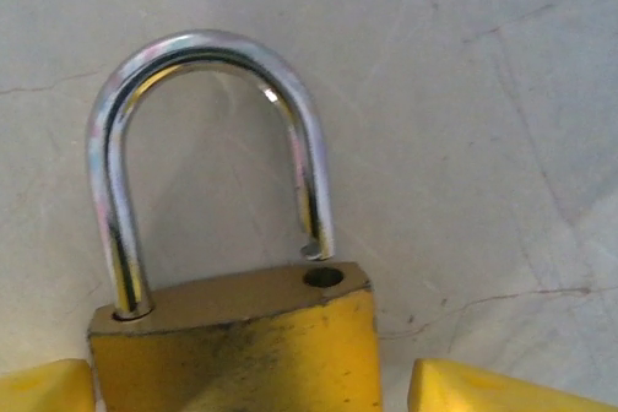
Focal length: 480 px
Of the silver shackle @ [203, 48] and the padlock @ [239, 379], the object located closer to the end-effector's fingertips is the padlock.
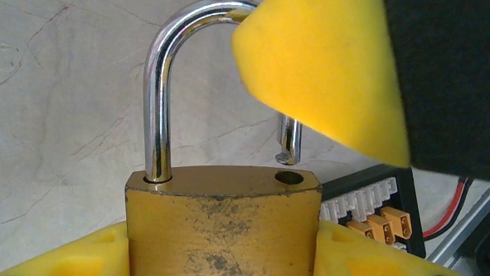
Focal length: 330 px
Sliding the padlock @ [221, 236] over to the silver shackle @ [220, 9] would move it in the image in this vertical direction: up.
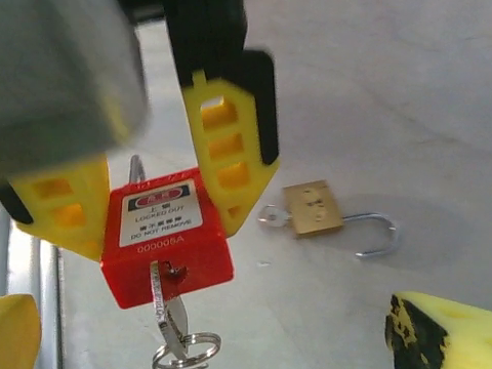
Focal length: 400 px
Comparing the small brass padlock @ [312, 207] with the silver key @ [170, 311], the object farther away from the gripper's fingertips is the small brass padlock.
